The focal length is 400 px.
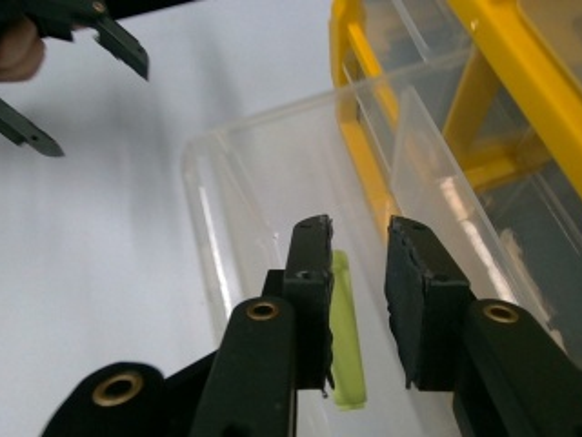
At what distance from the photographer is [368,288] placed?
29.7 cm

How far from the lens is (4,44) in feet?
0.893

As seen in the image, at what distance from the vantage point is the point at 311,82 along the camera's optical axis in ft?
1.283

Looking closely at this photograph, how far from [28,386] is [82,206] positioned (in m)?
0.144

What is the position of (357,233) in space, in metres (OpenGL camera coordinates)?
(0.054, -0.012, -0.317)

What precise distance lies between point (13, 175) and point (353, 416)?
359 mm

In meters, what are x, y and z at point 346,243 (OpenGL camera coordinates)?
(0.045, -0.020, -0.315)

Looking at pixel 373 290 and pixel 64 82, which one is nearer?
pixel 373 290

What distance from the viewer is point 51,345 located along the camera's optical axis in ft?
1.003

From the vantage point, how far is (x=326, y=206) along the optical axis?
33.0 cm

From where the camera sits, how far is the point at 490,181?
7.61 inches

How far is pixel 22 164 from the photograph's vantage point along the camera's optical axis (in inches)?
14.99

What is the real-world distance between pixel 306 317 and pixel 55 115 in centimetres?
42.2

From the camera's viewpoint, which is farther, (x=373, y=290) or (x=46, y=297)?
(x=46, y=297)

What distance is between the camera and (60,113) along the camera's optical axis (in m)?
0.405

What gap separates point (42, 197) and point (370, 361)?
312 millimetres

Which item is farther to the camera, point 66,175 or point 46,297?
point 66,175
